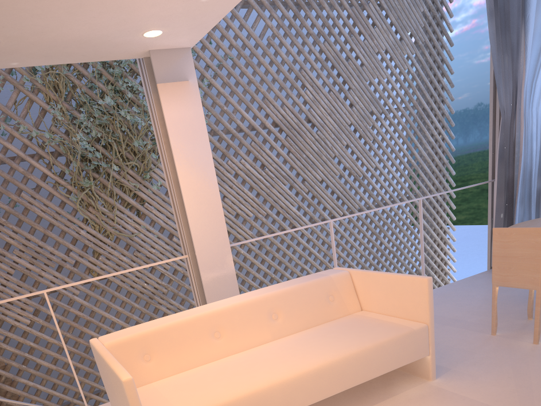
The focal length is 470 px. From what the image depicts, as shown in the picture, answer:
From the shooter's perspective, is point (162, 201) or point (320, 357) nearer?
point (320, 357)

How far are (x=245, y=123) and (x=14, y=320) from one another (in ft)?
10.5

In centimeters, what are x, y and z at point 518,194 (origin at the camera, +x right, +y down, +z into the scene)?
(135, -3, 280)

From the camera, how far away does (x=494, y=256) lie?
5.92 feet

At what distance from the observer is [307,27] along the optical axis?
434 centimetres

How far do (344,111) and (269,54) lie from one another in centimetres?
80

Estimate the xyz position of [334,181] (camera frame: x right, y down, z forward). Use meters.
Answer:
(0.55, -0.16, 4.44)

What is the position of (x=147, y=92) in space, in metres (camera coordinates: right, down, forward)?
(-0.45, -0.37, 2.01)

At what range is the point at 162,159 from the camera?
201 cm

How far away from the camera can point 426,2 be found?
16.9 feet

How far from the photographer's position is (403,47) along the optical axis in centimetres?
495

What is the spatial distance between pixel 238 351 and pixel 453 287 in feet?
5.08

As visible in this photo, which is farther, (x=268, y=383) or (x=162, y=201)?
(x=162, y=201)

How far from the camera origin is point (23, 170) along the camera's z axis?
9.98 feet

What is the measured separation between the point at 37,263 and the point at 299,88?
2.40 metres

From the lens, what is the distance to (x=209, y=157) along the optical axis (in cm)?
196

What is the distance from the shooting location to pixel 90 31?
1588 mm

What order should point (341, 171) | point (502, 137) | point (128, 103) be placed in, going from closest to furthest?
point (502, 137), point (128, 103), point (341, 171)

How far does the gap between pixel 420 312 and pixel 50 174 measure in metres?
2.48

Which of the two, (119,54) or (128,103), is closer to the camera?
(119,54)

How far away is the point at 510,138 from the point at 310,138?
1.80 meters

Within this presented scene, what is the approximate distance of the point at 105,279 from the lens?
15.1 feet

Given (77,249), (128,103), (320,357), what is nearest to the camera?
(320,357)
